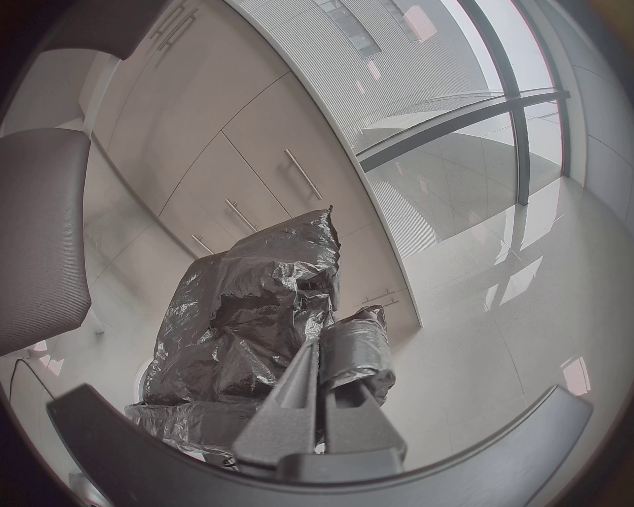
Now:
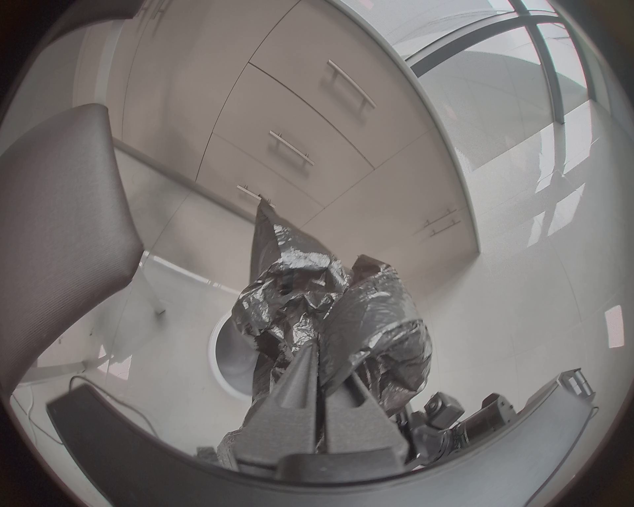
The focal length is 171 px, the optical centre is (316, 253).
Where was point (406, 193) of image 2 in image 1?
[345, 273]
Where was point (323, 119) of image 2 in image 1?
[275, 199]
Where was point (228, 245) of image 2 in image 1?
[175, 284]
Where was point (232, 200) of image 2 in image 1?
[187, 244]
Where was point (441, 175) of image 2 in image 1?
[380, 261]
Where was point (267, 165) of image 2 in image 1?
[221, 225]
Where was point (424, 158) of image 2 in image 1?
[364, 246]
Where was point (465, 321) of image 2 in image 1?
[398, 393]
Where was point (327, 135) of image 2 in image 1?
[276, 213]
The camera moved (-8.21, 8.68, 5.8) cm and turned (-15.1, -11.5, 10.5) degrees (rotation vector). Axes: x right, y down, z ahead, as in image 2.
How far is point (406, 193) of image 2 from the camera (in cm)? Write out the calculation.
Match in image 1: (345, 273)
Lens distortion: too large to triangulate
Depth ≈ 53.2 cm
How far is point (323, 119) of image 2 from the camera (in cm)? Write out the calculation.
Match in image 1: (275, 199)
Lens distortion: too large to triangulate
Depth ≈ 36.5 cm
